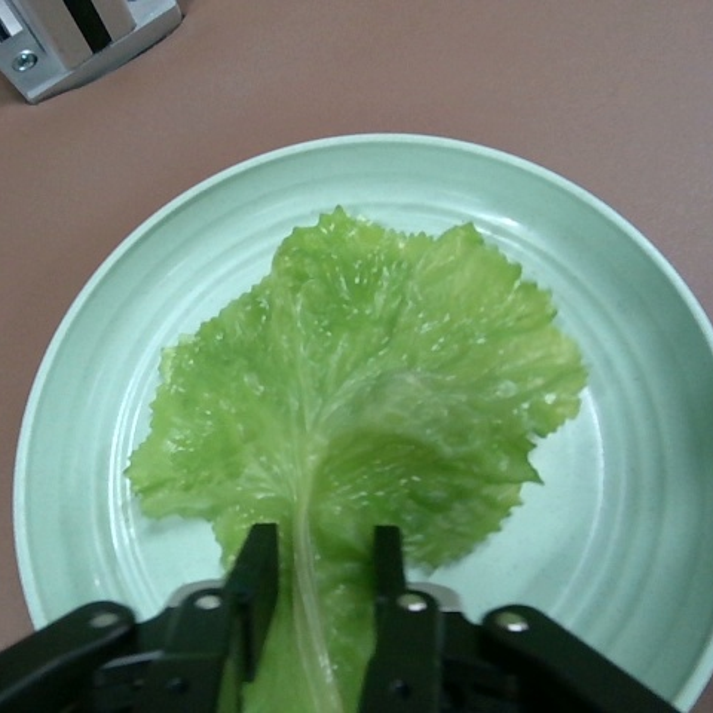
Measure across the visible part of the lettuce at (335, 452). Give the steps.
True size ≈ 10.6 cm
Edges: (192, 333), (463, 558)
Apparent size = √((463 − 192)² + (558 − 333)²) = 352 px
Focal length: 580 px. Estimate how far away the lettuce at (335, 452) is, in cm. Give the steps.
Distance = focal length × true size / apparent size = 580 × 10.6 / 352 = 17.5 cm
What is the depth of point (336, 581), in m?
0.146
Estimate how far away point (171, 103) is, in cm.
24.5
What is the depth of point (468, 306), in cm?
17.1
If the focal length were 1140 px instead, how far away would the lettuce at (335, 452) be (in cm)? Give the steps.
Distance = focal length × true size / apparent size = 1140 × 10.6 / 352 = 34.3 cm
